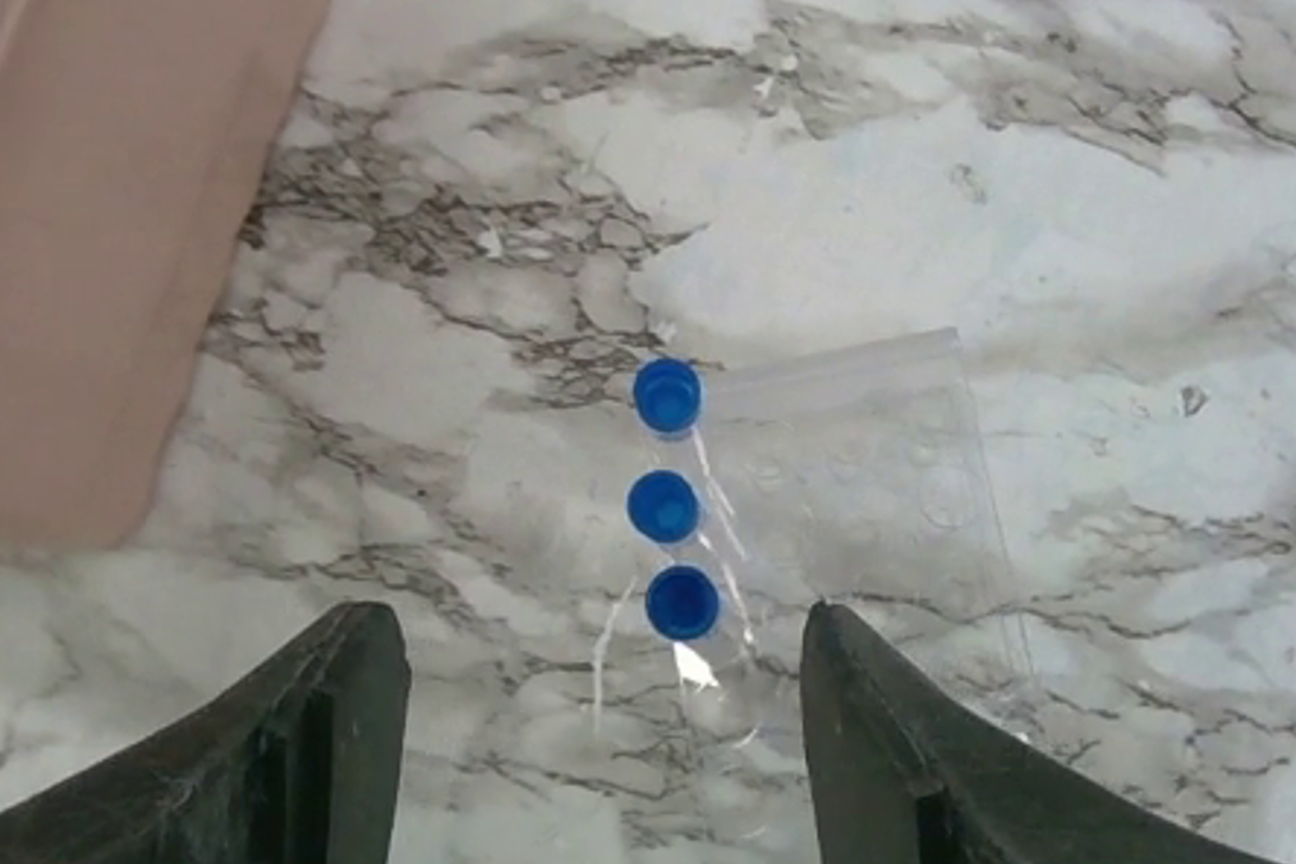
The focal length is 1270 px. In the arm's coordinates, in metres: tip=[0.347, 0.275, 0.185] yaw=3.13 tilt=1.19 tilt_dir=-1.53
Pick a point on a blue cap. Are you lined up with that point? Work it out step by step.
Blue cap: pixel (684, 602)
Going straight down, the gripper lands at: (729, 756)
Gap right in the picture ≈ 0.001 m
Gap up in the picture ≈ 0.020 m
Picture right, in the arm's axes = (cos(yaw), sin(yaw)) = (cos(3.13), sin(3.13)) = (-1.000, 0.012)
Picture up, in the arm's axes = (-sin(yaw), cos(yaw)) = (-0.012, -1.000)
Move = gap right × picture right + gap up × picture up = 0.001 × (-1.000, 0.012) + 0.020 × (-0.012, -1.000) = (-0.001, -0.020) m
New position = tip + move = (0.347, 0.275) + (-0.001, -0.020) = (0.346, 0.255) m
Length of the move = √((-0.001)² + (-0.020)²) = 0.02002 m
Lined up (within 0.02 m)? 0.02002 ≥ 0.02, so no
